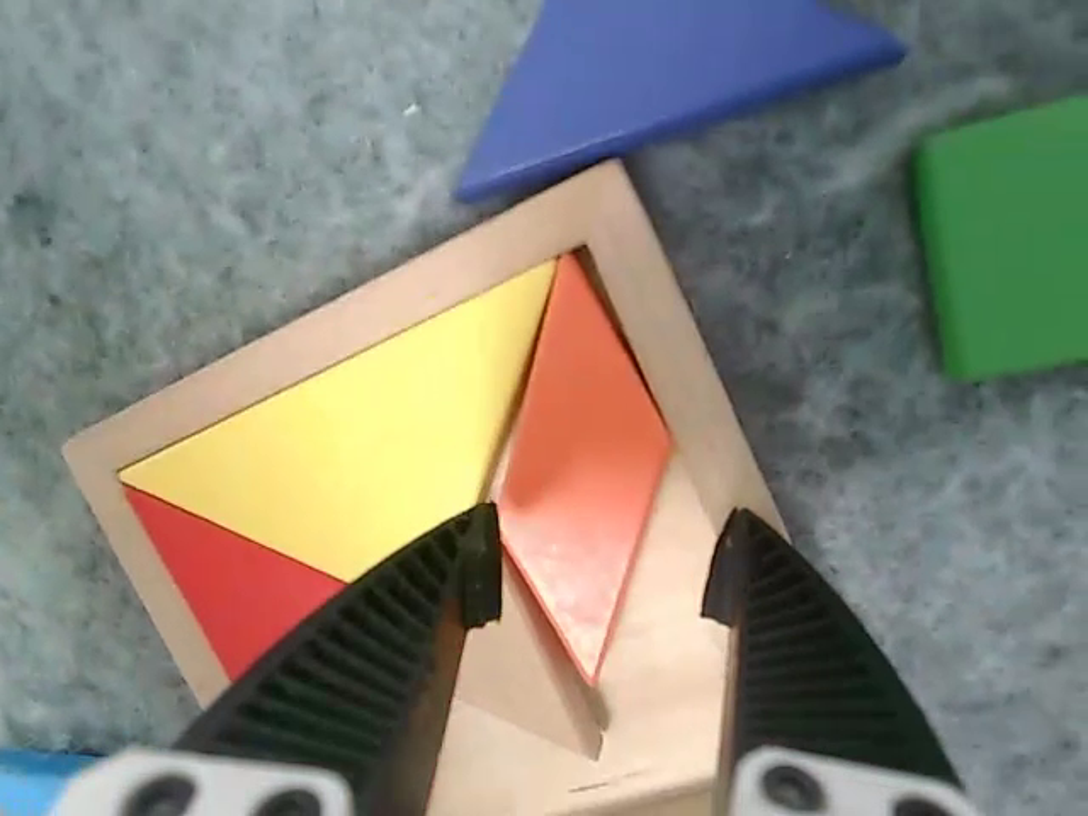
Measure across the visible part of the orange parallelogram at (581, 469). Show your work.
Actual span ~ 2.7 cm
Edges: (512, 450), (657, 490)
Span in the image = sqrt((657 - 512)**2 + (490 - 450)**2) = 150 px
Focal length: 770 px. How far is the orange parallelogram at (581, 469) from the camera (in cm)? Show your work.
Distance = focal length * actual span / span in the image = 770 * 2.7 / 150 = 13.9 cm
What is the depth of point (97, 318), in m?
0.178
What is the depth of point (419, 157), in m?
0.148
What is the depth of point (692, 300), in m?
0.136
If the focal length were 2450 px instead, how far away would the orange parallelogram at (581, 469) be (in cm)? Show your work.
Distance = focal length * actual span / span in the image = 2450 * 2.7 / 150 = 44.1 cm
